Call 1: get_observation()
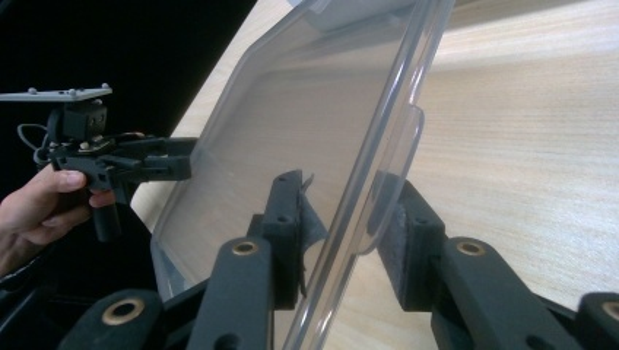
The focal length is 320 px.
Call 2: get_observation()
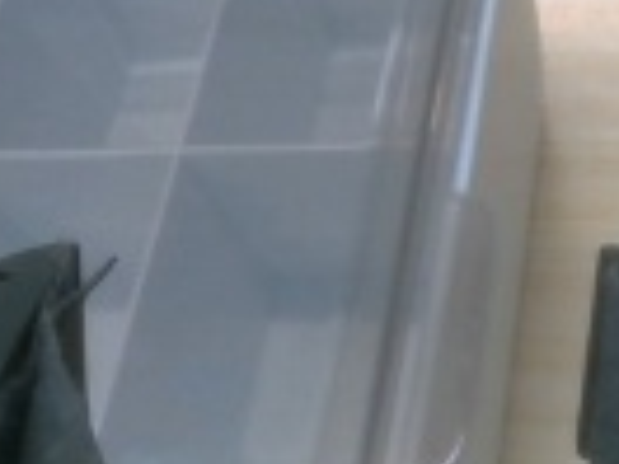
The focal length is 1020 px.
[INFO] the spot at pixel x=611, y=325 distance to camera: 9.6 centimetres.
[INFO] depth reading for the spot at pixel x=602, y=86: 24.9 centimetres.
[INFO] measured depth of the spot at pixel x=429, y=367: 14.5 centimetres.
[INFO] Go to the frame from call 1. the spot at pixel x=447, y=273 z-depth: 6.6 centimetres.
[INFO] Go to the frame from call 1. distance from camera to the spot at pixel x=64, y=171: 29.6 centimetres.
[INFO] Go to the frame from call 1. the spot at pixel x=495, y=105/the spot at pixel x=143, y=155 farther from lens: The spot at pixel x=143, y=155.
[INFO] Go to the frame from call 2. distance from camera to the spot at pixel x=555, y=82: 25.4 centimetres.
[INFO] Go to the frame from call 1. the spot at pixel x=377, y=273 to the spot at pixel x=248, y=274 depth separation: 8.3 centimetres.
